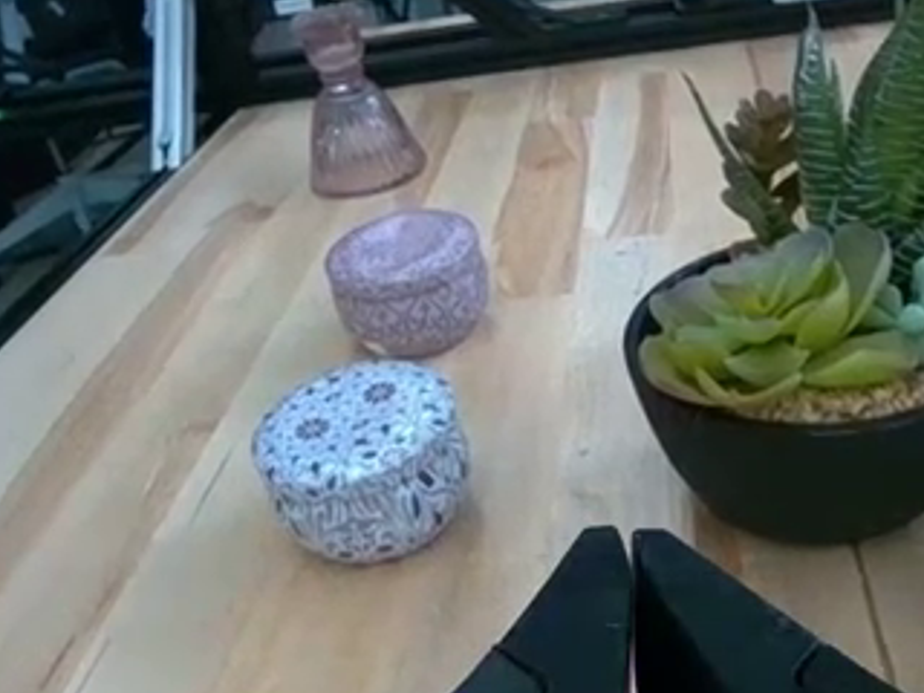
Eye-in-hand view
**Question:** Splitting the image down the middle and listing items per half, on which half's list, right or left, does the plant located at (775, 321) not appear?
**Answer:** left

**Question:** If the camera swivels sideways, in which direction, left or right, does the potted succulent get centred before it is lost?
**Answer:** right

